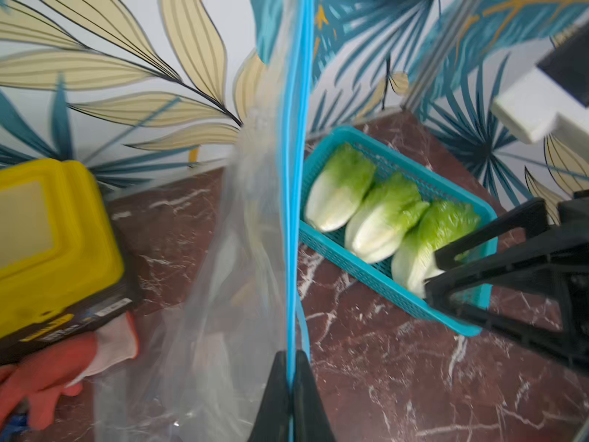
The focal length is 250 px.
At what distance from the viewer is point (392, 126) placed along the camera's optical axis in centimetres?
73.2

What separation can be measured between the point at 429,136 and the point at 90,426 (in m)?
0.923

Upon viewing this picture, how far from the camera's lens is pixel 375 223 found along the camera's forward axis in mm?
446

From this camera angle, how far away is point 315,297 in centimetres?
45.2

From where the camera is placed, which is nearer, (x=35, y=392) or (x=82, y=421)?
(x=35, y=392)

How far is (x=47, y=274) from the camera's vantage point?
23.9 centimetres

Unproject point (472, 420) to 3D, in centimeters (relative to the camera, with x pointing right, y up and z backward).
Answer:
(28.3, -29.8, -40.0)

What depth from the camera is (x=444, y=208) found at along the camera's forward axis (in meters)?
0.438

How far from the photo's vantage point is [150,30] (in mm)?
342

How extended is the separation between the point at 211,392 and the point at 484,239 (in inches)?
15.14

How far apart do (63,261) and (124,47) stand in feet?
0.934

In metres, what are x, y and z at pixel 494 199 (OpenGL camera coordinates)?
(0.524, 0.054, -0.657)

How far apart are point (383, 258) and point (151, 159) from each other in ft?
1.609

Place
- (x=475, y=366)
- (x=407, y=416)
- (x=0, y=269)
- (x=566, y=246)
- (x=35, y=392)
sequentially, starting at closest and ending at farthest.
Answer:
(x=566, y=246)
(x=0, y=269)
(x=35, y=392)
(x=407, y=416)
(x=475, y=366)

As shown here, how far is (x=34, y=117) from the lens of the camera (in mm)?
346

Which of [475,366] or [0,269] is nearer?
[0,269]

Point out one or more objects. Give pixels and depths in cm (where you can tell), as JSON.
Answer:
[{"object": "red glove", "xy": [45, 374], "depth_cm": 30.2}, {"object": "teal basket", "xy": [338, 252], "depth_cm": 38.2}, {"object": "clear zipper bag", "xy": [235, 267]}]

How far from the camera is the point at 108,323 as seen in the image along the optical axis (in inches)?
14.57
